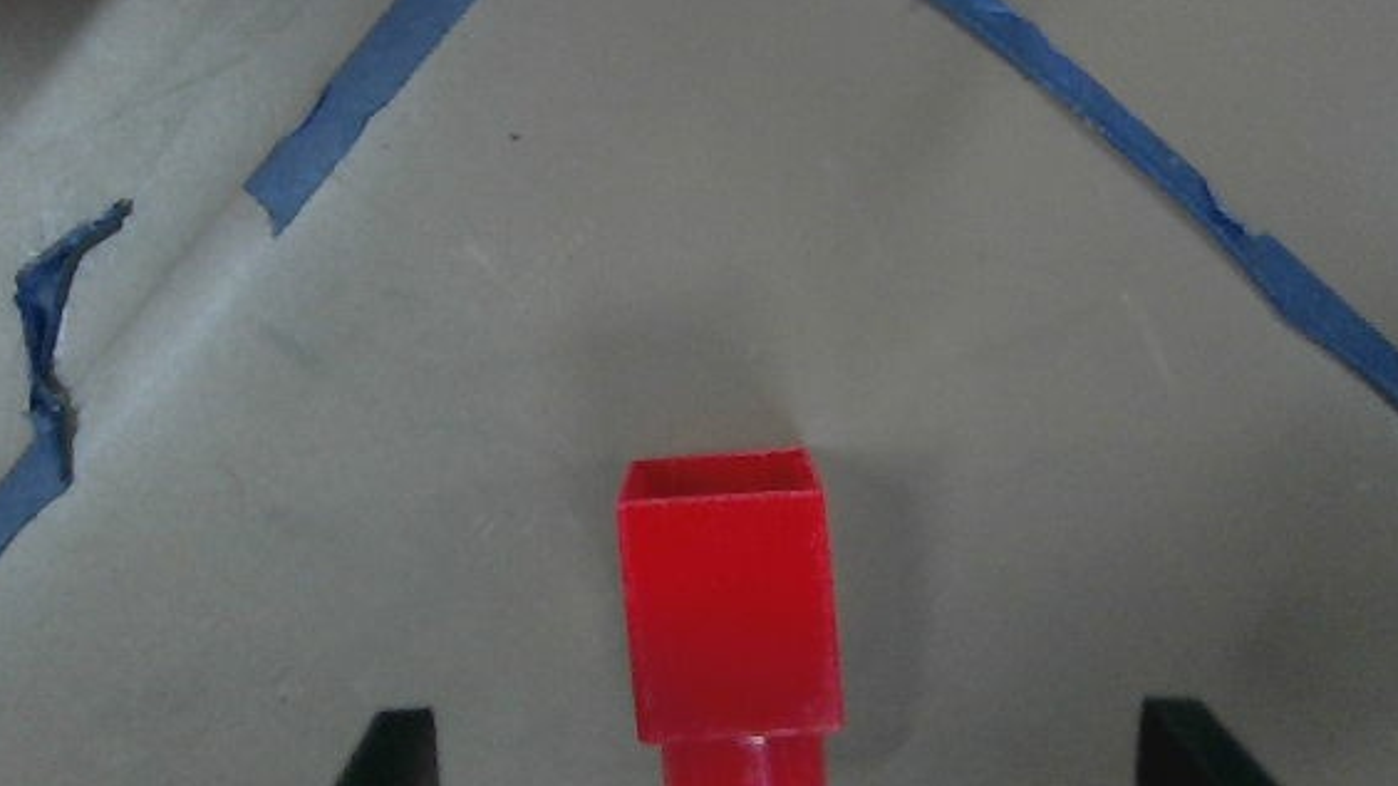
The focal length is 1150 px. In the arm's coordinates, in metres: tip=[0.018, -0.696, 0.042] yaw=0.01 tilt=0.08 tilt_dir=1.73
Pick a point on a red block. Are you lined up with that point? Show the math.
Red block: at (727, 574)
Going straight down, the gripper lands at: (780, 712)
Error right in the picture ≈ -0.008 m
Error up in the picture ≈ 0.021 m
Picture right, in the arm's axes = (cos(yaw), sin(yaw)) = (cos(0.01), sin(0.01)) = (1.000, 0.010)
Picture up, in the arm's axes = (-sin(yaw), cos(yaw)) = (-0.010, 1.000)
Move = error right × picture right + error up × picture up = -0.008 × (1.000, 0.010) + 0.021 × (-0.010, 1.000) = (-0.008, 0.021) m
Target = tip + move = (0.018, -0.696) + (-0.008, 0.021) = (0.010, -0.675) m
Length of the move = √((-0.008)² + 0.021²) = 0.022 m
Lined up (within 0.02 m)? 0.022 ≥ 0.02, so no
